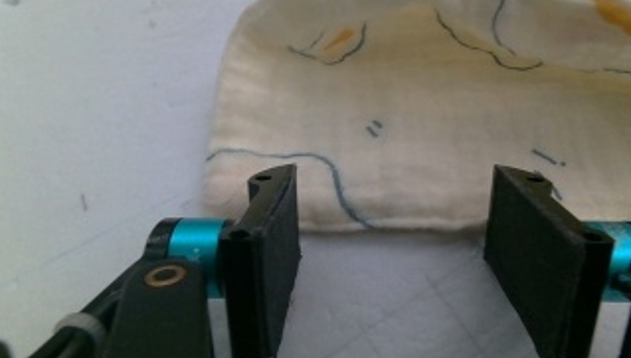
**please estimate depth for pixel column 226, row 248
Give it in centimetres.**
around 7.0 centimetres

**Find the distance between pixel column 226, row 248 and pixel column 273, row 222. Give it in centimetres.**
around 1.0 centimetres

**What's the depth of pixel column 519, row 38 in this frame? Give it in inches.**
around 4.1 inches

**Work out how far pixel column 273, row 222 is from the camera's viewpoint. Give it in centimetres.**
around 7.5 centimetres

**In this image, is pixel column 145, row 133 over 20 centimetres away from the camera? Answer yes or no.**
no

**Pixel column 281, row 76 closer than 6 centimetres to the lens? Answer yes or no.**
no

